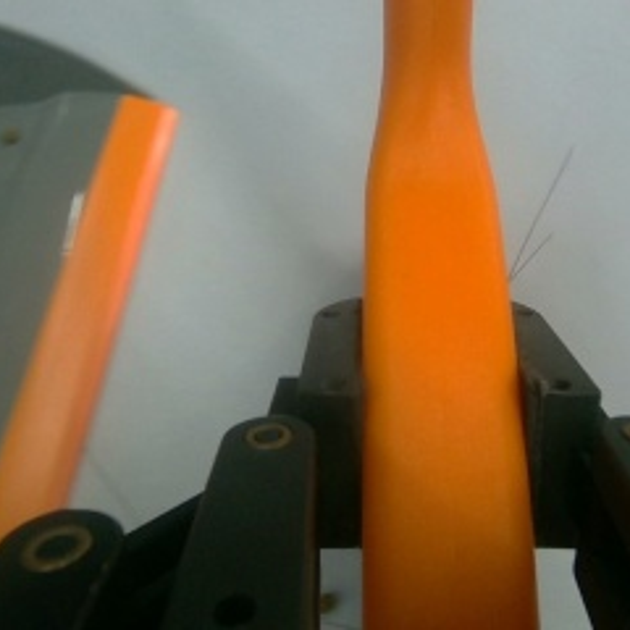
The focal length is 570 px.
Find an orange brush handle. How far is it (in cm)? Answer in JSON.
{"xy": [447, 544], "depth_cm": 7.3}
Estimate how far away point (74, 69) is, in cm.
18.1
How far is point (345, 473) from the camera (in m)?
0.079
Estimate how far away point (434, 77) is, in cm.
10.3
